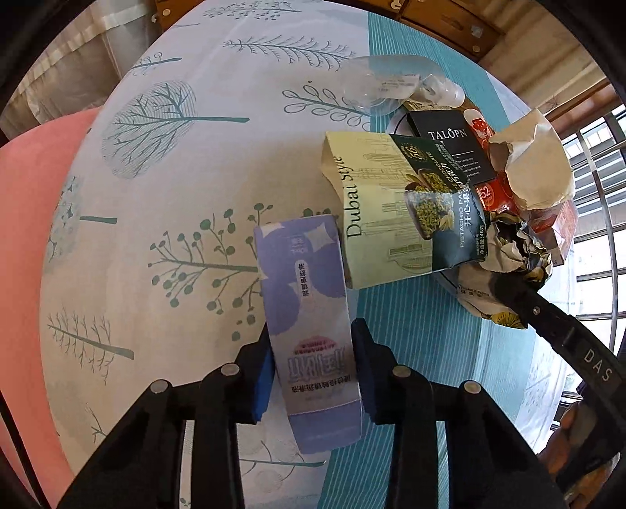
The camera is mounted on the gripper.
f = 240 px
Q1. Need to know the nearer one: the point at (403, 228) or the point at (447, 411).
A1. the point at (447, 411)

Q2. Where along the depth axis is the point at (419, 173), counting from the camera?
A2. 11.1 cm

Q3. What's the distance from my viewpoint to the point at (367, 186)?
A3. 9.8 cm

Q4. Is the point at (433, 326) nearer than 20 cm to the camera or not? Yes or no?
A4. yes

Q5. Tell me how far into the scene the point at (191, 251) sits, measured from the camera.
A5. 12.4 cm

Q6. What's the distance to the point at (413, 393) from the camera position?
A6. 6.4 cm

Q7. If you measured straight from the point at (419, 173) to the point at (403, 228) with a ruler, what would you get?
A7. 3.5 cm

